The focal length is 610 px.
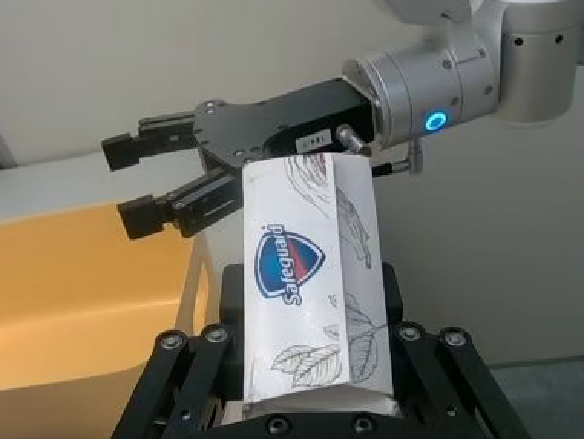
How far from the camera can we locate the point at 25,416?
386 millimetres

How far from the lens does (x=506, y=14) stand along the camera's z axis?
0.316 metres

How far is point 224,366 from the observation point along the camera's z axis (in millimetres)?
146

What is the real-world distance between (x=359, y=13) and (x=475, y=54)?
0.480 metres

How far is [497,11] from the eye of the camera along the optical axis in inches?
12.52

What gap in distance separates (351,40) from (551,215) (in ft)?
1.422

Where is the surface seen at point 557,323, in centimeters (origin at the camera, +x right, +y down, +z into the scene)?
(48.5, 18.9, 110.4)

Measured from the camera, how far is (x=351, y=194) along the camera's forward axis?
161 mm

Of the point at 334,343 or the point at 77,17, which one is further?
the point at 77,17

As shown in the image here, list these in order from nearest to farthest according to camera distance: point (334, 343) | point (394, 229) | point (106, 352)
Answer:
1. point (334, 343)
2. point (106, 352)
3. point (394, 229)

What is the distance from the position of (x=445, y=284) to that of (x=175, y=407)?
96.8 centimetres

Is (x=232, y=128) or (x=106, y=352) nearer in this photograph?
(x=232, y=128)

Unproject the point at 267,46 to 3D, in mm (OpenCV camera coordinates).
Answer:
(-33, -228, 798)

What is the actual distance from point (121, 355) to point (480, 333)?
2.619 ft

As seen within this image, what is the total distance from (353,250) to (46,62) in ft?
2.590

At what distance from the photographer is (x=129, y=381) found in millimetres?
366

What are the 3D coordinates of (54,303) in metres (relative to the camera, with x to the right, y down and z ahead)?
(-0.221, 0.078, 0.557)

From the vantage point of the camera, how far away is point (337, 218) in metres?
0.155

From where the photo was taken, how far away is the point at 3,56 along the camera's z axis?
81.8 cm

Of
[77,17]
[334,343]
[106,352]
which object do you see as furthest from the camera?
[77,17]

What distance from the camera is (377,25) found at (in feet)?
2.548

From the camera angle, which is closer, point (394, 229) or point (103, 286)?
point (103, 286)

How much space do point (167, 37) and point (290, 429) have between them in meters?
0.751
